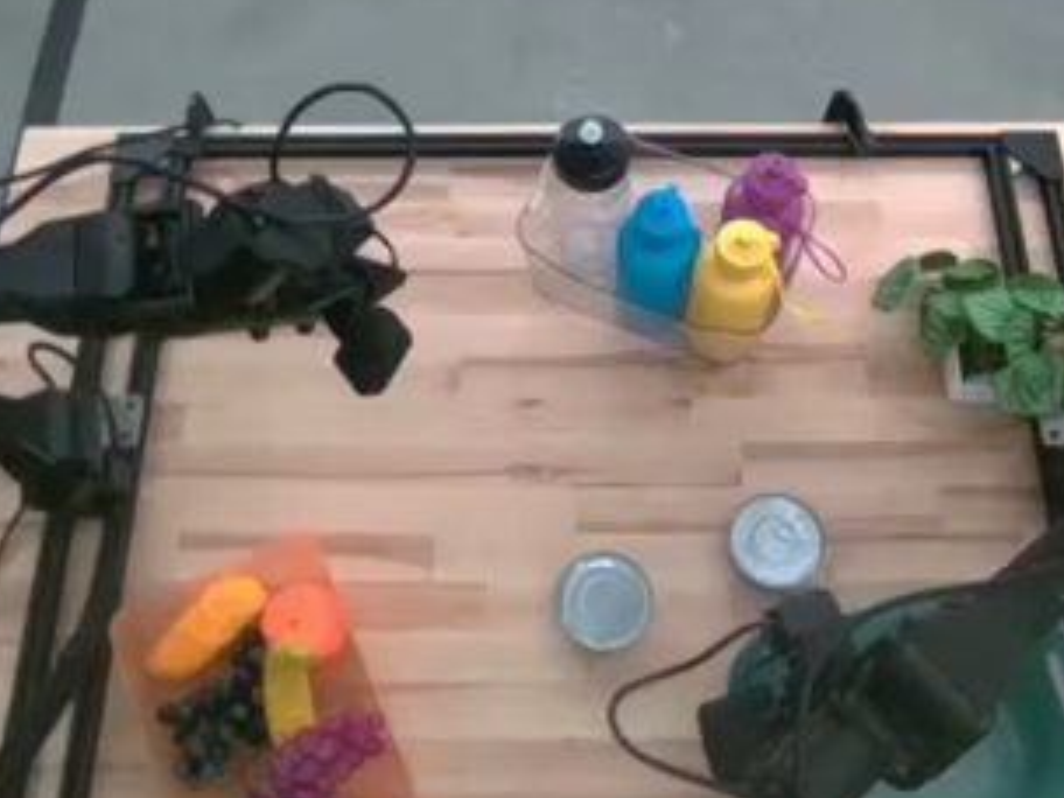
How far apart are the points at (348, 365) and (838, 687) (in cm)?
39.5
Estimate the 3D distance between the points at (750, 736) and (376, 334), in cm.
38.8
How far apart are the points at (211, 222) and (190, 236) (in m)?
0.03
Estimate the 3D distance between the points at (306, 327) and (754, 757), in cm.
44.4
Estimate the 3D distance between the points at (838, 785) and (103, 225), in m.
0.57
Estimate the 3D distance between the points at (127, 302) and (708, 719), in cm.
48.6
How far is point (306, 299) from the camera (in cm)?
79.6
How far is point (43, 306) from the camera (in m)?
0.68
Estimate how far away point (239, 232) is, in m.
0.69
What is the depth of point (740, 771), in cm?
77.6
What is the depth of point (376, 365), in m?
0.79
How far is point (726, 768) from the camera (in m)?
0.78
